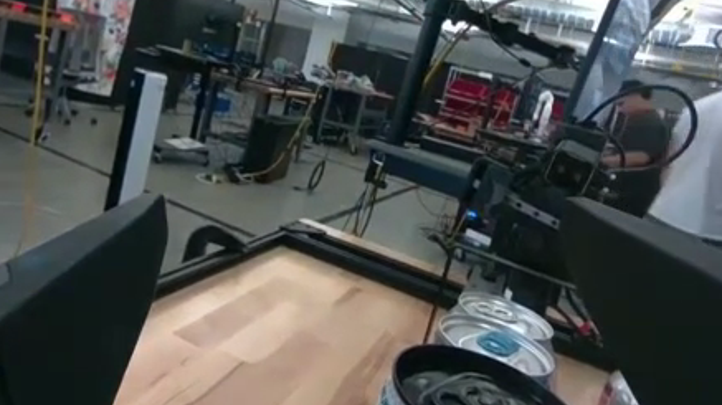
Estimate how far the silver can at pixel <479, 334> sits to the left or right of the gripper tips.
To line the gripper up with the silver can at pixel <479, 334>, it needs to move 6.6 cm to the right.
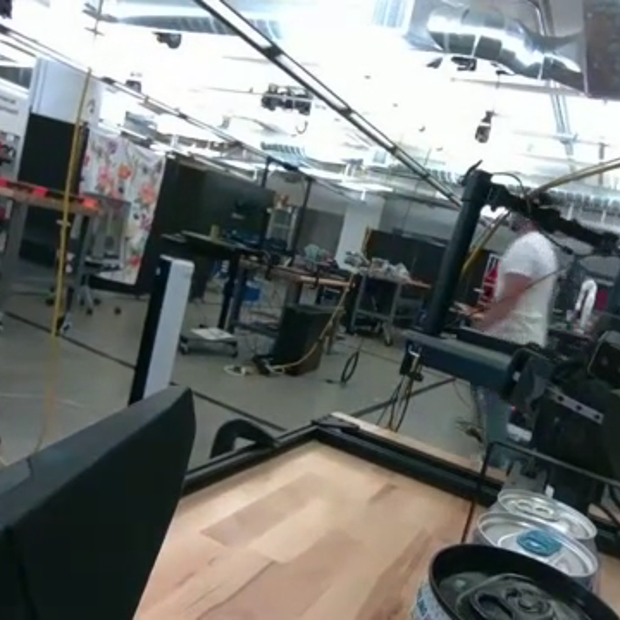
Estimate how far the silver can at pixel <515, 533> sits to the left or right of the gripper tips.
To line the gripper up with the silver can at pixel <515, 533>, it needs to move 6.3 cm to the right.
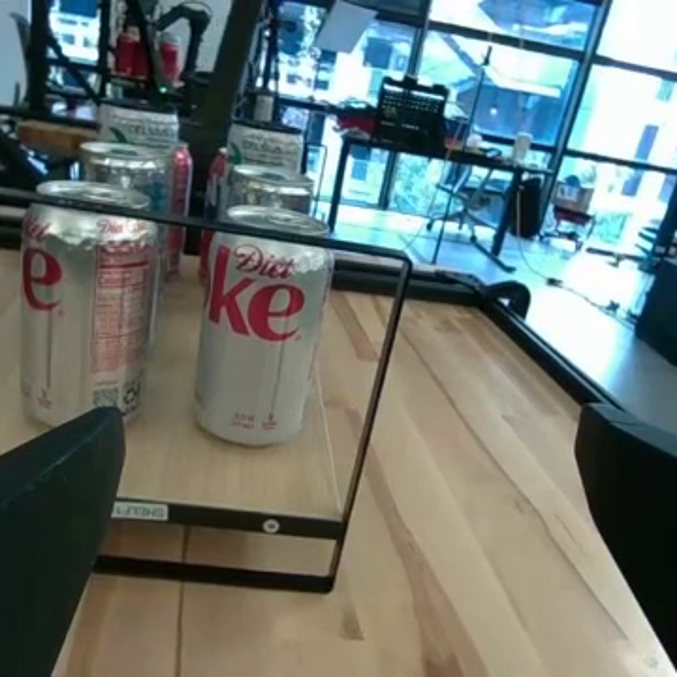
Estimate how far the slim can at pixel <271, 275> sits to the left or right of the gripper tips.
To line the gripper up with the slim can at pixel <271, 275>, it needs to move 2.7 cm to the left.
